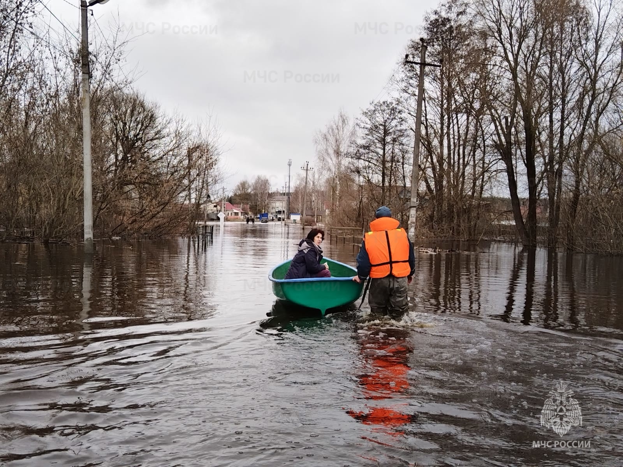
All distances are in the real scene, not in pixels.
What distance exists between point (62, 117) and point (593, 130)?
24.6 metres

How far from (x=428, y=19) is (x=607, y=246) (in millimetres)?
18406

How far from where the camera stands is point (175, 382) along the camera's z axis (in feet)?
16.8

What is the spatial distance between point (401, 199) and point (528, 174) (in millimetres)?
9156

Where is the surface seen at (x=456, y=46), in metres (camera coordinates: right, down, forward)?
(9.02, -11.62, 34.41)

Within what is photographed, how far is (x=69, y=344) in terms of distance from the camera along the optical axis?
6352 mm

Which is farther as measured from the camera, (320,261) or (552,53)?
(552,53)

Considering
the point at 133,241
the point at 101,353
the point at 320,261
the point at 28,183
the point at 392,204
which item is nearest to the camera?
the point at 101,353

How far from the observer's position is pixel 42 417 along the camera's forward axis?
13.6 ft

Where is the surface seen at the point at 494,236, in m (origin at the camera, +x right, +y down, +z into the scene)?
(13.99, 0.19, 42.47)

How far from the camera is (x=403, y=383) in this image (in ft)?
17.4

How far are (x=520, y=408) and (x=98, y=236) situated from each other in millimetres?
23487

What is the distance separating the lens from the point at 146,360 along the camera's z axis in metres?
5.82

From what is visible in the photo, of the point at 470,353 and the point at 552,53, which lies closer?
the point at 470,353

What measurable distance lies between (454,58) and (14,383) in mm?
32630

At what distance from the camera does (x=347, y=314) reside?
926 centimetres

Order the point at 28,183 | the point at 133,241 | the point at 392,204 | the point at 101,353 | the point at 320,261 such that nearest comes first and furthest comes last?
the point at 101,353 < the point at 320,261 < the point at 28,183 < the point at 133,241 < the point at 392,204

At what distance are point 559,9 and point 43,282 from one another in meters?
30.1

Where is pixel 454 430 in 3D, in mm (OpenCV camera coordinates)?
(1082, 1487, 4184)

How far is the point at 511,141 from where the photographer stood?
113 ft

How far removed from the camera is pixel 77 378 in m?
5.12

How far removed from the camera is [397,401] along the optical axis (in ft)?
15.8

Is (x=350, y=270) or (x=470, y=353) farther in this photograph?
(x=350, y=270)
